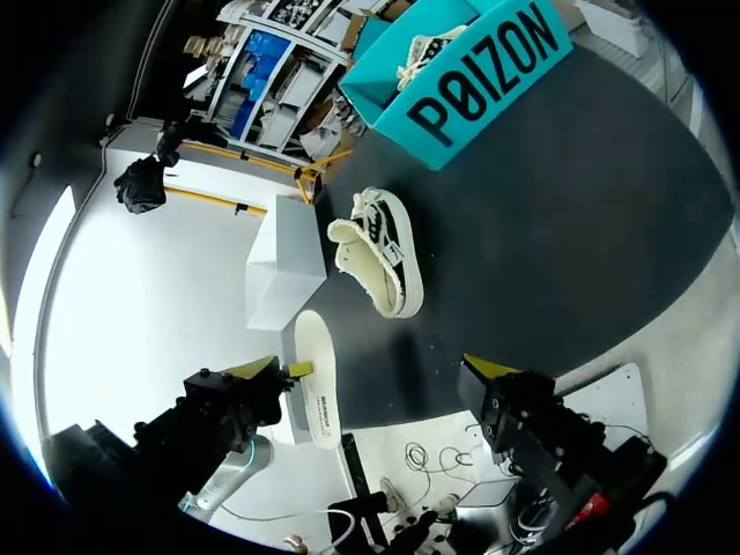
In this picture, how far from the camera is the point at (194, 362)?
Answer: 1171 mm.
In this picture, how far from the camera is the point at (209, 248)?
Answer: 1655 mm.
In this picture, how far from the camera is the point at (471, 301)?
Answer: 321 mm.
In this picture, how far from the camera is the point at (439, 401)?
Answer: 329 mm.
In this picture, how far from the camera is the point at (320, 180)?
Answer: 2387 mm.
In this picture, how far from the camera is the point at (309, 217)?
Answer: 731 mm.
